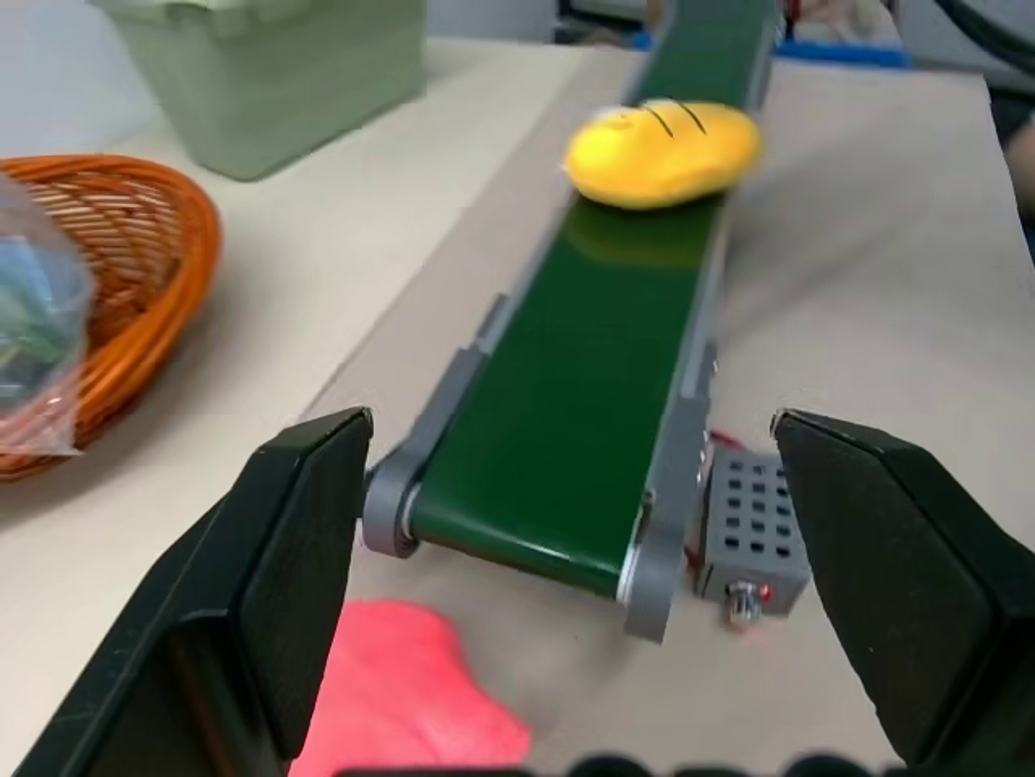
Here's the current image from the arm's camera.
- I want to know how far the toy at (663,152) is from the camera. Give it in metres.
- 0.327 m
- Looking at the picture, what's the actual width of the toy at (663,152)? Give it in metres.
- 0.056 m
- What is the longest measurement of the toy at (663,152)? Give it in metres.
- 0.103 m
